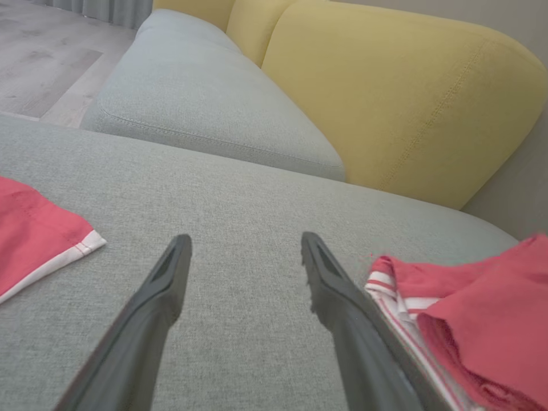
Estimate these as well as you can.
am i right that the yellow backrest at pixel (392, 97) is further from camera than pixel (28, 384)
yes
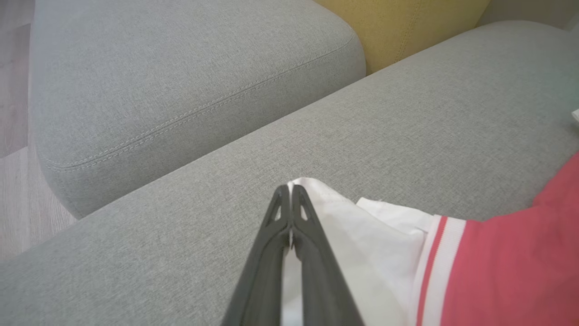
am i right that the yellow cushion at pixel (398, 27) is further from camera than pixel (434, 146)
yes
